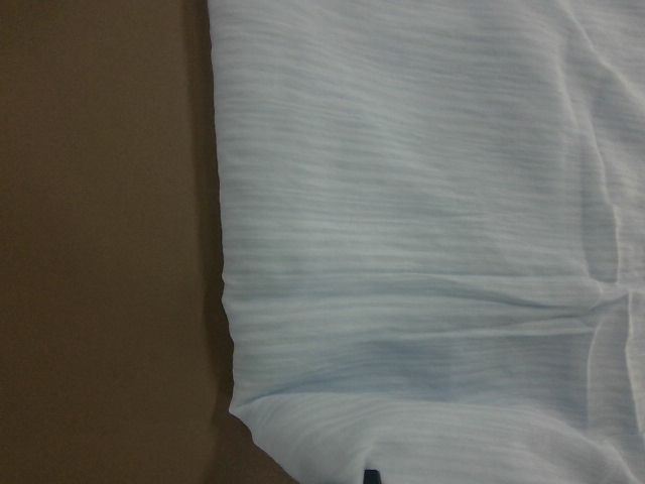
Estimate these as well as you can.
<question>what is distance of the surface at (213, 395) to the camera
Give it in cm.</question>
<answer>Close to 18.3 cm.</answer>
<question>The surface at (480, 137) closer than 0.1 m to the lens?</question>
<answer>no</answer>
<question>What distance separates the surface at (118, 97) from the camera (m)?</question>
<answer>Roughly 0.178 m.</answer>
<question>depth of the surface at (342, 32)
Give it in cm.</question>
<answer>I'd estimate 20.3 cm.</answer>
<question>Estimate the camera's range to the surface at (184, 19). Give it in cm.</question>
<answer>18.8 cm, roughly.</answer>
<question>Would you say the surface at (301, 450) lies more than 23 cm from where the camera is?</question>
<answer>no</answer>
